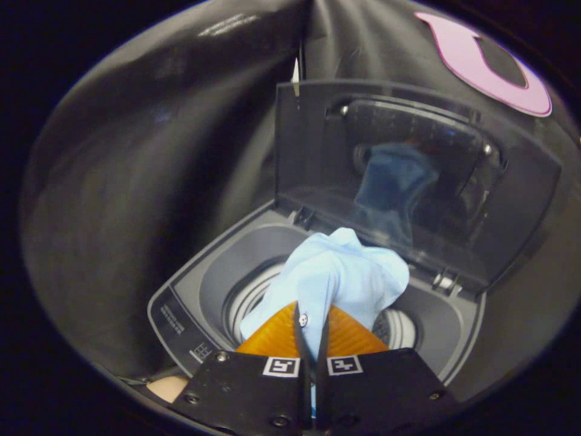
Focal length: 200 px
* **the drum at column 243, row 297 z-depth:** 25.7 cm.
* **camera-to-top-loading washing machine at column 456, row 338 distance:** 12.6 cm.
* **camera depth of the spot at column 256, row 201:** 41.1 cm.
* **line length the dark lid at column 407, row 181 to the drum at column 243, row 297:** 26.4 cm.
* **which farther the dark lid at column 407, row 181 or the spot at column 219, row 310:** The spot at column 219, row 310.
